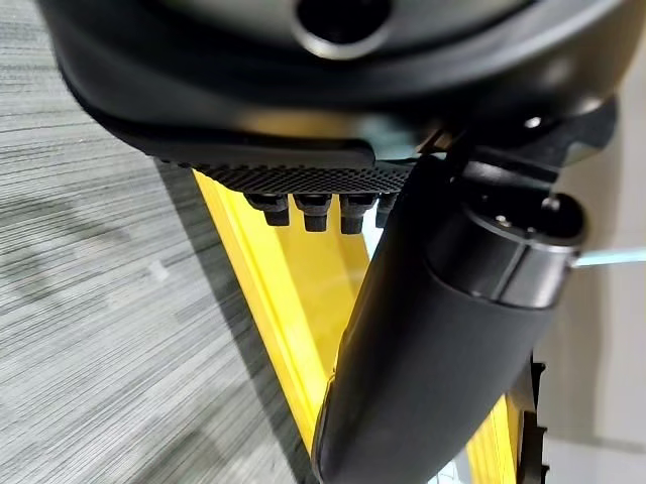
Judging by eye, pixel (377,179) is 8.9 centimeters from the camera.
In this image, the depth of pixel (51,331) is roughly 48.7 centimeters.
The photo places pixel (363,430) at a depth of 7.9 centimeters.
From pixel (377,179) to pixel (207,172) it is 4.6 centimeters.
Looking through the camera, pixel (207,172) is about 7.8 centimeters away.
